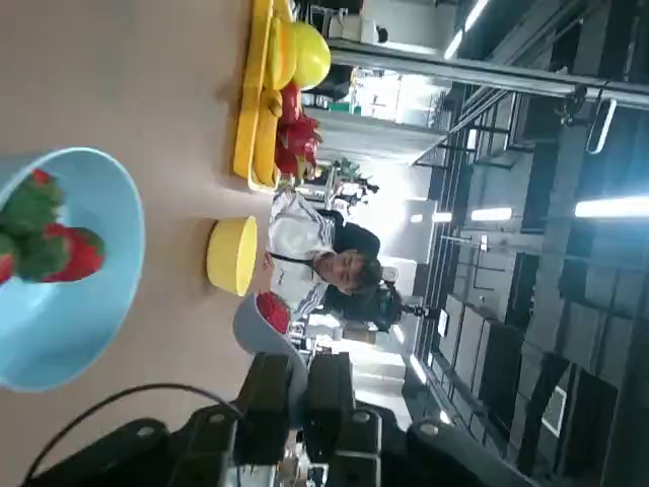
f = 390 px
- deeper object, the spot at column 495, row 268 vs the yellow bowl at column 234, row 255: the spot at column 495, row 268
- the spot at column 383, row 157 vs the person at column 325, row 259 farther: the spot at column 383, row 157
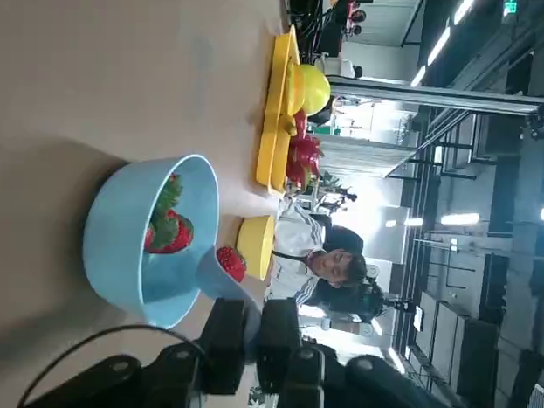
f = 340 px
- deeper object, the spot at column 170, row 251 vs the blue bowl at column 140, row 247: the spot at column 170, row 251
- the spot at column 109, row 44 vs the spot at column 507, row 361 farther: the spot at column 507, row 361
